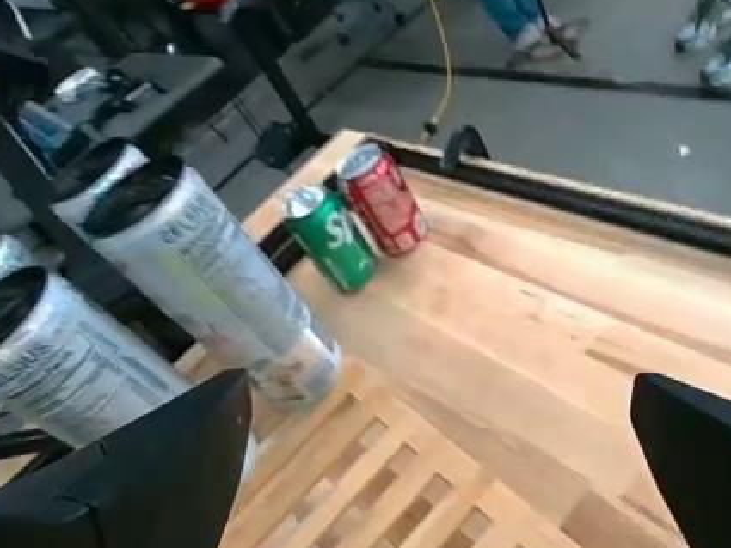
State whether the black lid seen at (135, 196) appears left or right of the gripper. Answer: left
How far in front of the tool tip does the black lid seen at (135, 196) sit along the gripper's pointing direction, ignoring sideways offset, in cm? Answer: 15.6 cm
